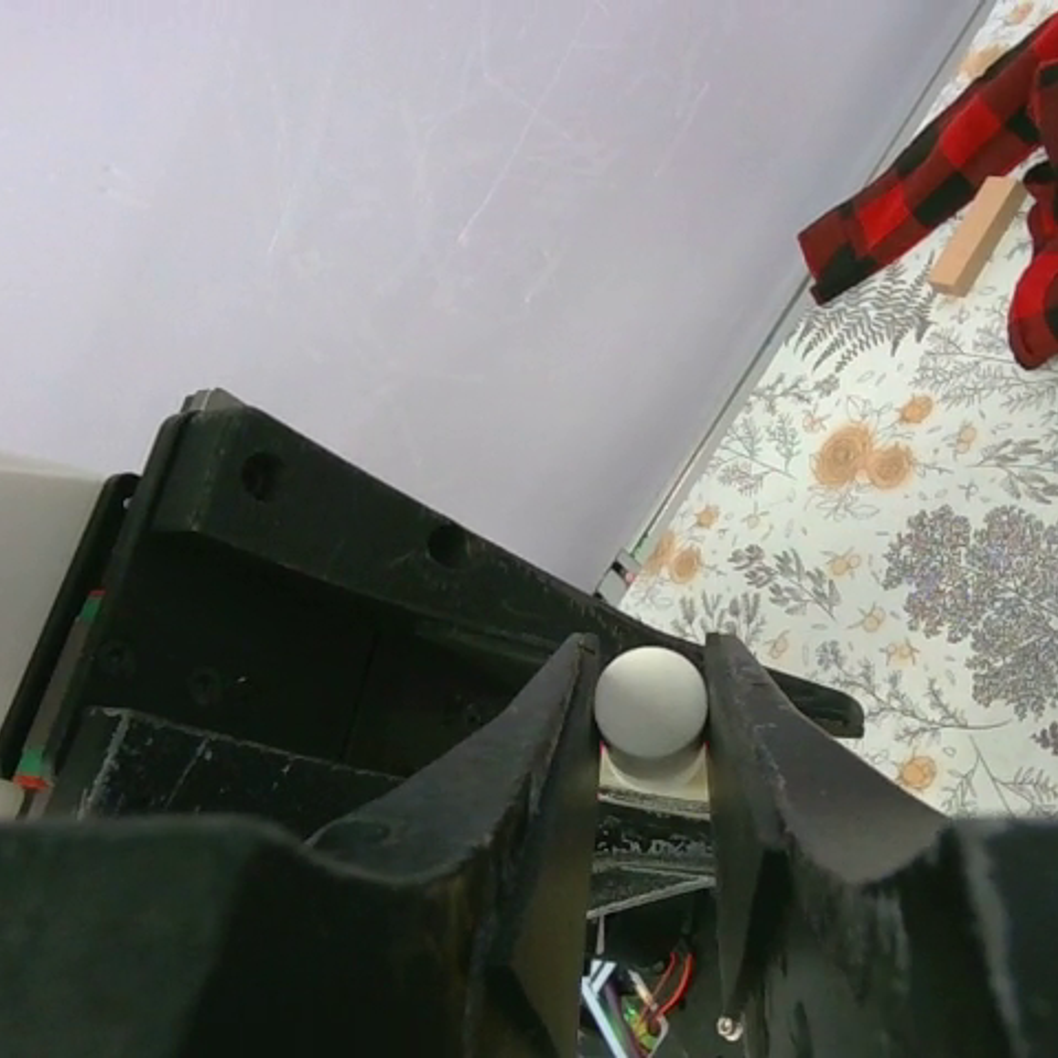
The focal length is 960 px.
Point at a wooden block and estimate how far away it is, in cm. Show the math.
Pixel: (988, 214)
Edge pixels: (942, 289), (1011, 179)
Span in the image = √((1011 - 942)² + (289 - 179)²) = 130 px
Actual span ≈ 7.8 cm
Depth = focal length · actual span / span in the image = 960 · 7.8 / 130 = 57.6 cm
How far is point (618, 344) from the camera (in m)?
0.748
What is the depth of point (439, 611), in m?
0.158
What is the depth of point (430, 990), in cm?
5.6
